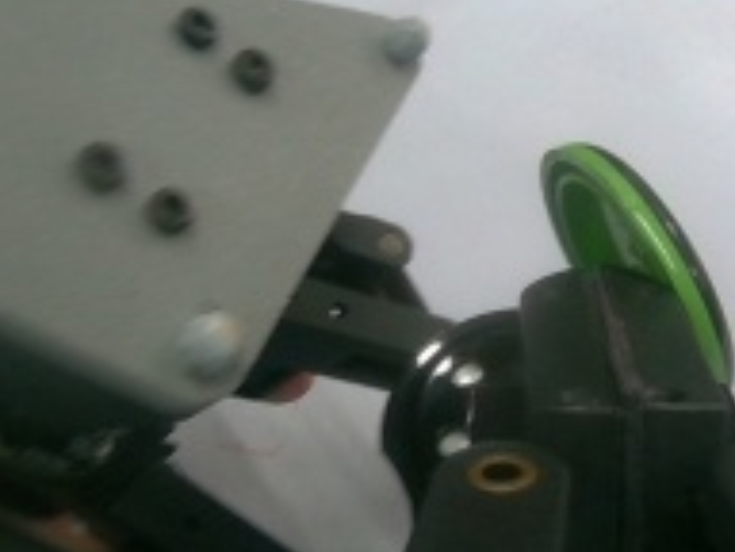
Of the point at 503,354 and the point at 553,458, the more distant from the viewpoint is the point at 503,354.
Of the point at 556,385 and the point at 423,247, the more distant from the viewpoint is the point at 423,247.
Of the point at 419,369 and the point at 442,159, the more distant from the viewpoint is the point at 442,159.
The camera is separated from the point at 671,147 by 28.5 centimetres.
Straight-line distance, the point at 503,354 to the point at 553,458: 4.4 centimetres.
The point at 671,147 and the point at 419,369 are 19.5 centimetres apart.
